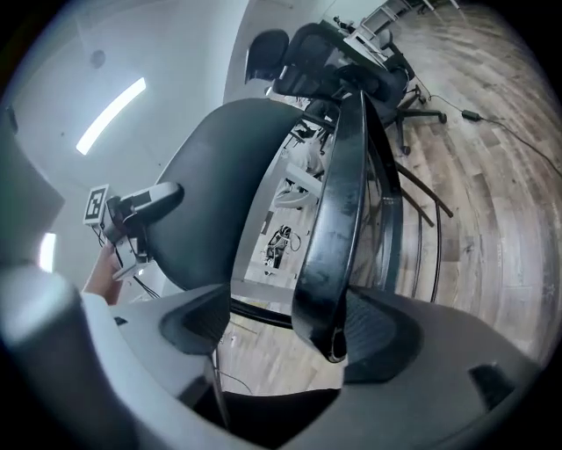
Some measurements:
What's the camera's distance to pixel (319, 103)?
Answer: About 4.1 ft
Pixel (301, 209) is how far from the camera?
Answer: About 6.2 ft
How far apart, point to point, are pixel (301, 209) and pixel (319, 103)?
Answer: About 4.7 ft
